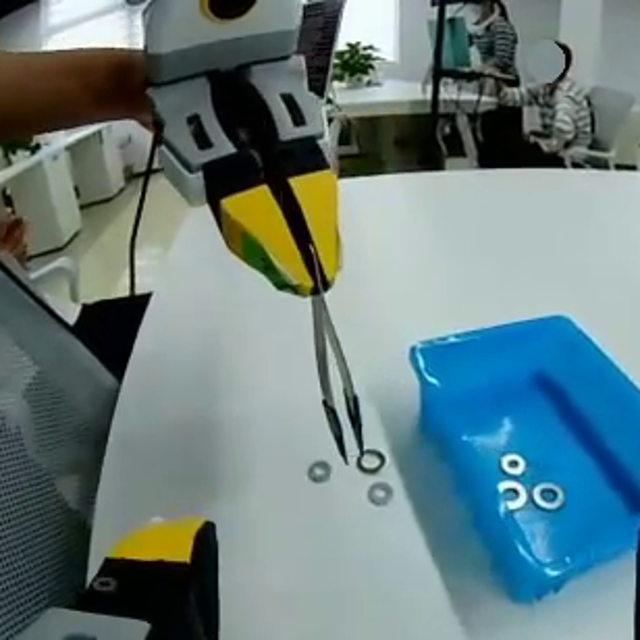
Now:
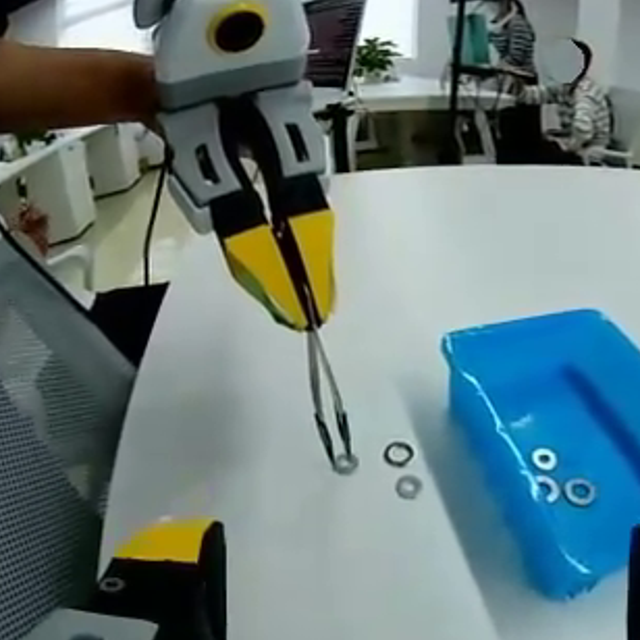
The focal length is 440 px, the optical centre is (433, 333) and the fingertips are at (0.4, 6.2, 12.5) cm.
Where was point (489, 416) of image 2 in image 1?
[458, 423]
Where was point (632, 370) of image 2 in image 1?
[600, 376]
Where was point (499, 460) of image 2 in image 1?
[468, 466]
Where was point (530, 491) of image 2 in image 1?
[499, 496]
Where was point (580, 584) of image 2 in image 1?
[547, 587]
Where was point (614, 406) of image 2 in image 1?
[583, 411]
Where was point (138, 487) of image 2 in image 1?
[124, 498]
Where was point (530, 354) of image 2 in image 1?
[500, 361]
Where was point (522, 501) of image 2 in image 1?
[490, 507]
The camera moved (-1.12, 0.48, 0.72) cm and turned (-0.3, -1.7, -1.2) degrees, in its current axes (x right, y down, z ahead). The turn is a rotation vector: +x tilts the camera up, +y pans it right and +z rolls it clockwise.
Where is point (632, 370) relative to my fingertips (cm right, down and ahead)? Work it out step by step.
Match in image 1: (600, 376)
Lens distortion: too large to triangulate
Depth by eye ≈ 26.7 cm
Right of the camera ≈ 13.1 cm
Down from the camera ≈ 2.5 cm
From the fingertips = (right, down, depth) - fingertips = (13.1, 2.5, 26.7) - (0.4, 6.2, 12.5) = (12.7, -3.7, 14.2) cm
Would closing now pinch that exact spot? no
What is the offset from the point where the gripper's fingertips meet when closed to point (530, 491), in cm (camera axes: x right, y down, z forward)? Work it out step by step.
Match in image 1: (499, 496)
Lens distortion: too large to triangulate
Depth by eye ≈ 18.3 cm
Right of the camera ≈ 4.3 cm
Down from the camera ≈ 7.0 cm
From the fingertips = (right, down, depth) - fingertips = (4.3, 7.0, 18.3) - (0.4, 6.2, 12.5) = (3.9, 0.8, 5.8) cm
Would closing now pinch that exact spot? no
